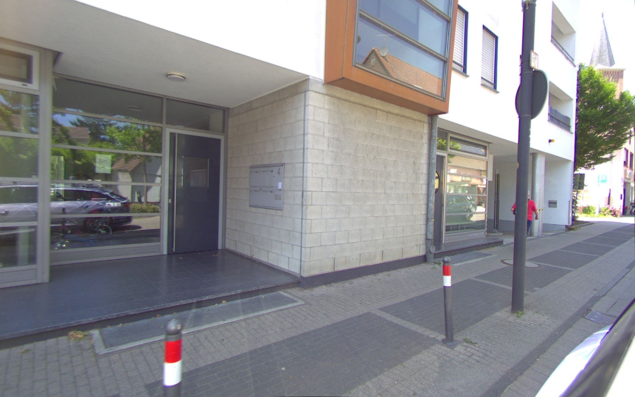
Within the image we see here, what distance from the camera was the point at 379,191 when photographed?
5.81 m

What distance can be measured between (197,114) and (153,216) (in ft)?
8.82

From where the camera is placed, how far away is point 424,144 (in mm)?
6661

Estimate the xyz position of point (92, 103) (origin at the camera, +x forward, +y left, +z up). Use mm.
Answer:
(6766, 4541, 1819)

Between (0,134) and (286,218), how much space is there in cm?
366

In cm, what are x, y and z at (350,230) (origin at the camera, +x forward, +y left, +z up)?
(535, -60, -55)

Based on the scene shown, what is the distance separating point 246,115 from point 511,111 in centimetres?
776

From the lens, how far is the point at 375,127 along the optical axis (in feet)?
18.7

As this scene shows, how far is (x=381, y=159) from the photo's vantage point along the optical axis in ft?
19.1

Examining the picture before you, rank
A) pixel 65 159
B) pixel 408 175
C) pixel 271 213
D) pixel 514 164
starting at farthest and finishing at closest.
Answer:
pixel 514 164 > pixel 65 159 > pixel 408 175 > pixel 271 213

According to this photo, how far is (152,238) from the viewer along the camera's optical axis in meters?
5.93

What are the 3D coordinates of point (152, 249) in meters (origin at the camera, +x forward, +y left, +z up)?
(5.94, 2.91, -0.96)

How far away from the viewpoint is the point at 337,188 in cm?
516

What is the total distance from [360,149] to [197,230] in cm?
351

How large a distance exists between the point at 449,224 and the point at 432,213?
1.42m

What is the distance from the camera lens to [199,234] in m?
6.50

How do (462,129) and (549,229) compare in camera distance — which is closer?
(462,129)

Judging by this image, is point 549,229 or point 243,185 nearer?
point 243,185

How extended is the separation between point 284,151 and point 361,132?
4.31 ft

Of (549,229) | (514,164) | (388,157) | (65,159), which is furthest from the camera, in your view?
(514,164)

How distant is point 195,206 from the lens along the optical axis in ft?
21.0

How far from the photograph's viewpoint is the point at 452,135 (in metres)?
8.58

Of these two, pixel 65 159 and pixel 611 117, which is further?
pixel 611 117
